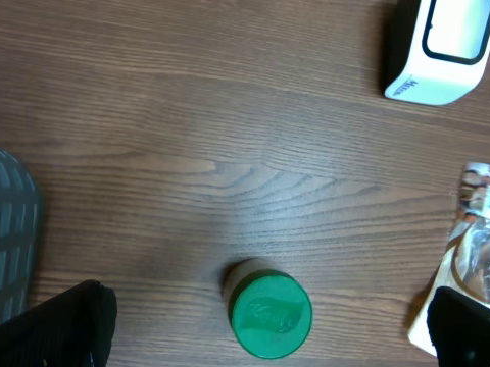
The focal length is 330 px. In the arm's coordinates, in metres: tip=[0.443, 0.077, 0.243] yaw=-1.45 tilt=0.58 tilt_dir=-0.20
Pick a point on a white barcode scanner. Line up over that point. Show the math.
White barcode scanner: at (442, 35)
Spot straight below the gripper: (216, 239)
Error right in the picture ≈ 0.212 m
Error up in the picture ≈ 0.206 m
Picture right, in the arm's axes = (cos(yaw), sin(yaw)) = (cos(-1.45), sin(-1.45)) = (0.121, -0.993)
Picture up, in the arm's axes = (-sin(yaw), cos(yaw)) = (0.993, 0.121)
Move = error right × picture right + error up × picture up = 0.212 × (0.121, -0.993) + 0.206 × (0.993, 0.121) = (0.230, -0.186) m
Goal = tip + move = (0.443, 0.077) + (0.230, -0.186) = (0.673, -0.109) m
Length of the move = √(0.230² + (-0.186)²) = 0.296 m
Lined up to begin with (within 0.02 m)? 0.296 ≥ 0.02, so no
